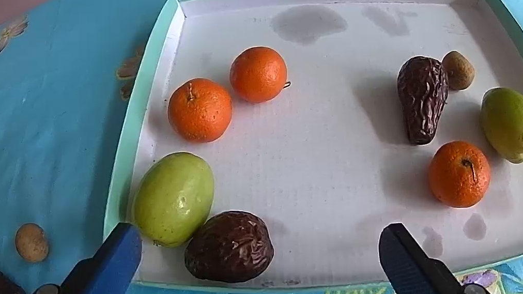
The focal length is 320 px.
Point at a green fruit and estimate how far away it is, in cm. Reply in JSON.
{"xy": [174, 198], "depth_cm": 14.5}
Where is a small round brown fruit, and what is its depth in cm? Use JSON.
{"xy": [232, 249], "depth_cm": 13.4}
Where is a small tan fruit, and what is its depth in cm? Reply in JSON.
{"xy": [459, 67], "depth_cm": 17.7}
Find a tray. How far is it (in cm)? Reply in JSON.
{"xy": [321, 160], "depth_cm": 18.0}
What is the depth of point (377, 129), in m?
0.185
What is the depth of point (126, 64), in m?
0.254
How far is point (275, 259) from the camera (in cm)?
15.6
